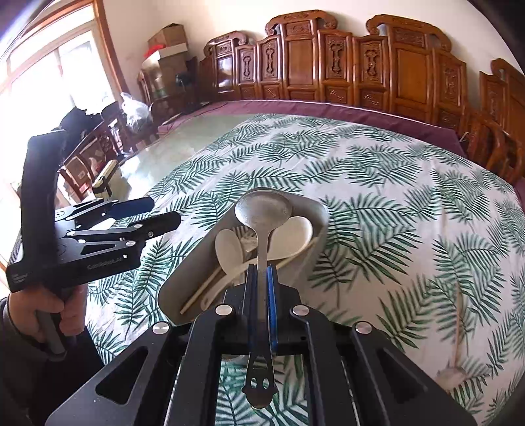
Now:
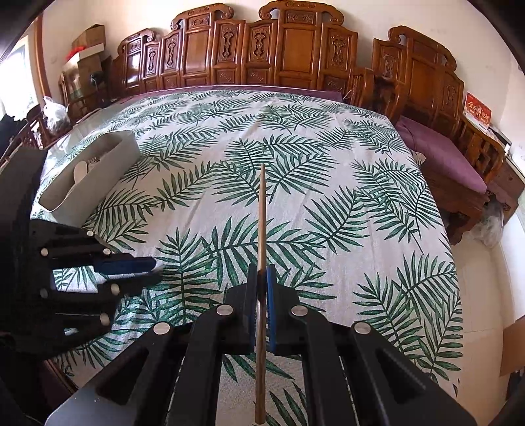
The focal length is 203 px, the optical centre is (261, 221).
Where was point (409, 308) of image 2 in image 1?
out of view
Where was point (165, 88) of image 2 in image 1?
[266, 99]
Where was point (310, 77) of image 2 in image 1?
[425, 109]
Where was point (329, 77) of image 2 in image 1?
[443, 111]
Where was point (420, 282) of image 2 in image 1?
out of view
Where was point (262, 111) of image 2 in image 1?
[436, 182]
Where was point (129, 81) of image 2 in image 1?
[221, 85]
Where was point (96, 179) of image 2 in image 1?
hidden
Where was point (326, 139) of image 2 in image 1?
[494, 239]
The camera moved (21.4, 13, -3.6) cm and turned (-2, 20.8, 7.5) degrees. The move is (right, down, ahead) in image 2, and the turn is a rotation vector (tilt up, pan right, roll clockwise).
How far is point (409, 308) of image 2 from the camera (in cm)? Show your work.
In image 1: out of view, so can't triangulate
Estimated depth: about 14.8 cm
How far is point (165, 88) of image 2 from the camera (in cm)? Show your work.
In image 1: (266, 99)
Lens distortion: too large to triangulate
Estimated depth: about 120.6 cm
